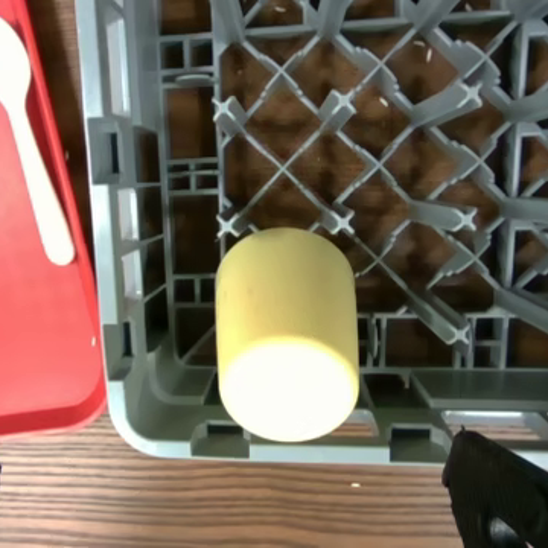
Is the spoon at <3, 54> on the gripper's right or left side? -> left
If we only count the gripper's forward direction, how far is the yellow cup at <285, 280> from the fingertips? Measure in meters. -> about 0.114 m
Tell me how much farther the gripper must advance to line up with the spoon at <3, 54>. Measure in meters. -> about 0.263 m
For the next grasp on the yellow cup at <285, 280>, shift left or shift right? -> right
My camera shows the spoon at <3, 54>; should I move up or down in this frame to point straight at it? -> up
